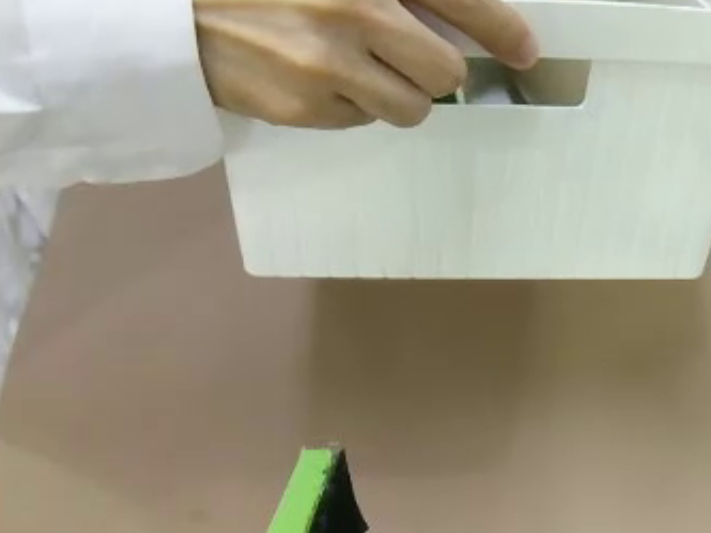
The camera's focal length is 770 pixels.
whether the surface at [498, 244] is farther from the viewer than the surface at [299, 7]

Yes.

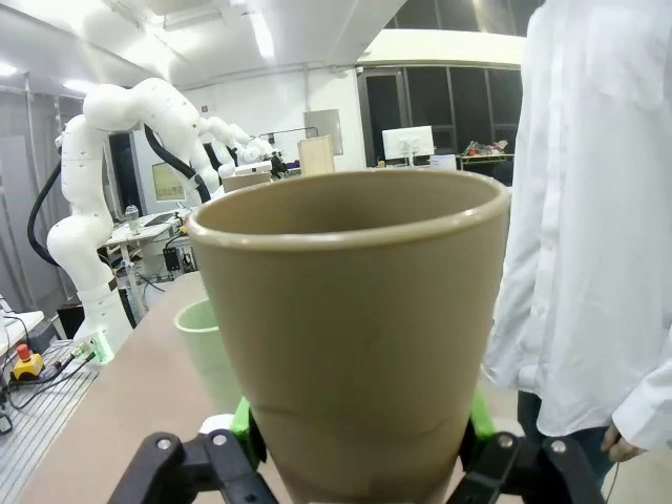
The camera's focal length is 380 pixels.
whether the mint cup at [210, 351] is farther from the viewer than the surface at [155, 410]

No.

